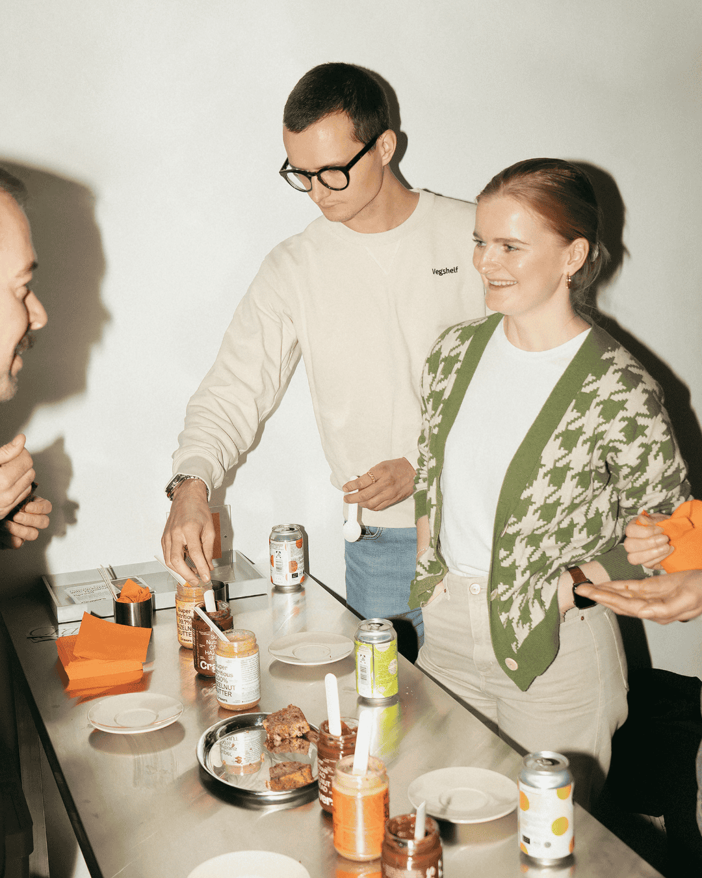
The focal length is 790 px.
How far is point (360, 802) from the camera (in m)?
1.04
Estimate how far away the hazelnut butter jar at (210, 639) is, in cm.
162.7
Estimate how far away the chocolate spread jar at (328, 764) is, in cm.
113.7
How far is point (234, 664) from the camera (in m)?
1.45
